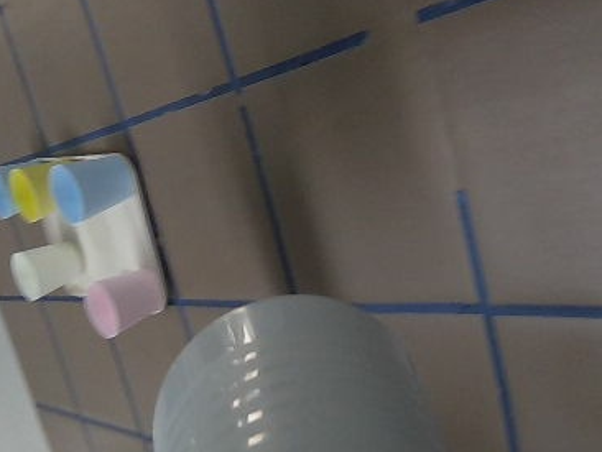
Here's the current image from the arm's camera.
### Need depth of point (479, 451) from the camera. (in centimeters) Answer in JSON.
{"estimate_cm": 69.4}

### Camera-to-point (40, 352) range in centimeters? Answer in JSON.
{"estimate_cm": 145.7}

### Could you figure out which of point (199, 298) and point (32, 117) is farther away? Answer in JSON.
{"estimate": "point (32, 117)"}

